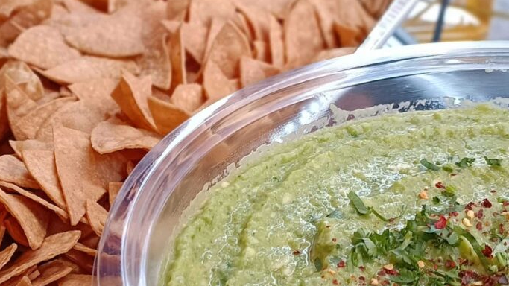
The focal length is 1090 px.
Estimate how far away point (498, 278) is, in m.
0.580
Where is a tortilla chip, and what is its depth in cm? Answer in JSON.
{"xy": [82, 170], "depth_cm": 65.7}
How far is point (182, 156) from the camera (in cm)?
63.3
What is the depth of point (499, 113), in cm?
68.7
